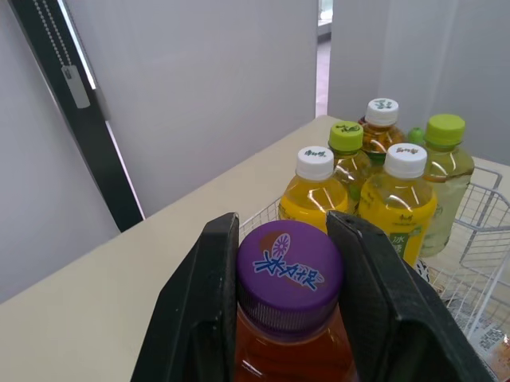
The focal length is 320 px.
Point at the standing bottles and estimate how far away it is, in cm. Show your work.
Location: (360, 170)
Edges: (344, 121), (358, 203)
Size in the image = √((358 − 344)² + (203 − 121)²) = 83 px
Real size ≈ 8.1 cm
Distance = focal length × real size / size in the image = 320 × 8.1 / 83 = 31.2 cm
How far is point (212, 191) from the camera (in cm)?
73.2
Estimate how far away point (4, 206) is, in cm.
59.4
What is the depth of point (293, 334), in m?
0.076
